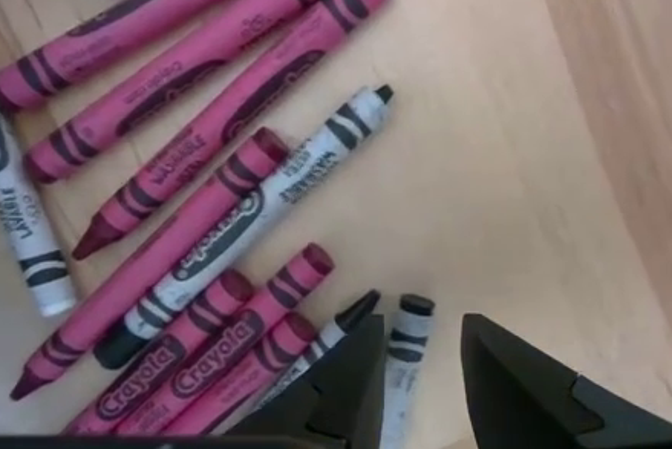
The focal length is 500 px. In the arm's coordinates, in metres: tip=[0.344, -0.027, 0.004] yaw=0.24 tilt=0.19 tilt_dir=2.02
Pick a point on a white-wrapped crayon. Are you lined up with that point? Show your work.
White-wrapped crayon: pixel (395, 390)
Where the gripper would land: (429, 324)
Error right in the image ≈ -0.008 m
Error up in the image ≈ -0.017 m
Image right, in the arm's axes = (cos(yaw), sin(yaw)) = (cos(0.24), sin(0.24)) = (0.971, 0.238)
Image up, in the arm's axes = (-sin(yaw), cos(yaw)) = (-0.238, 0.971)
Move = error right × image right + error up × image up = -0.008 × (0.971, 0.238) + (-0.017) × (-0.238, 0.971) = (-0.004, -0.018) m
New position = tip + move = (0.344, -0.027) + (-0.004, -0.018) = (0.340, -0.045) m
Distance to move = √((-0.004)² + (-0.018)²) = 0.018 m
Lined up (within 0.02 m)? 0.018 < 0.02, so yes
